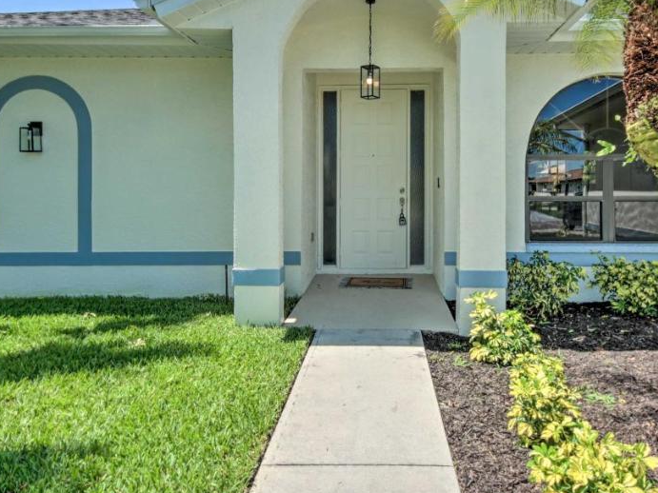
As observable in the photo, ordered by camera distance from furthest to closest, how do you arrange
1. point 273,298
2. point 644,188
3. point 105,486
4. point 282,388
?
point 644,188 → point 273,298 → point 282,388 → point 105,486

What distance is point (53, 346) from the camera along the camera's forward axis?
16.5 feet

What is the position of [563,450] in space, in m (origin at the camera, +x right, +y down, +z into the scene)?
(1.22, 1.04, 2.63)

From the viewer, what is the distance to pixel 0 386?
4.14 meters

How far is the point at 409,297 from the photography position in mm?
6482

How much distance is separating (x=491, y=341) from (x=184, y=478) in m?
2.86

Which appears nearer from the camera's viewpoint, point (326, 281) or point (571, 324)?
point (571, 324)

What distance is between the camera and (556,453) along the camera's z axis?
2578 millimetres

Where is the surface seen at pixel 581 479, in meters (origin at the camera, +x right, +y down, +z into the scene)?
(1.15, 1.04, 2.32)

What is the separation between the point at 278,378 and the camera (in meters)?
4.22

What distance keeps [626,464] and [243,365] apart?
9.73ft

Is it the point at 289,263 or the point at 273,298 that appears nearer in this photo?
the point at 273,298

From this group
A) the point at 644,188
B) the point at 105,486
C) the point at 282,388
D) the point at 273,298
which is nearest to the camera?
the point at 105,486

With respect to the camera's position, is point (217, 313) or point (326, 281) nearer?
point (217, 313)

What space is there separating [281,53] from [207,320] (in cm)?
309

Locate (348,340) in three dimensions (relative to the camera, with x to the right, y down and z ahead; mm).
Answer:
(223, 921, 5160)

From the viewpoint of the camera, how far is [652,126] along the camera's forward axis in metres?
2.76

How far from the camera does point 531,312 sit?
20.0 feet

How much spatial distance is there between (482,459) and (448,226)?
12.5 ft

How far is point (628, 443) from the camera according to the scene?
3143mm

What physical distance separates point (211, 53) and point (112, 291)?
3.57m

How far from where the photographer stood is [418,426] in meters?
3.50

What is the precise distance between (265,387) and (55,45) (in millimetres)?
5313
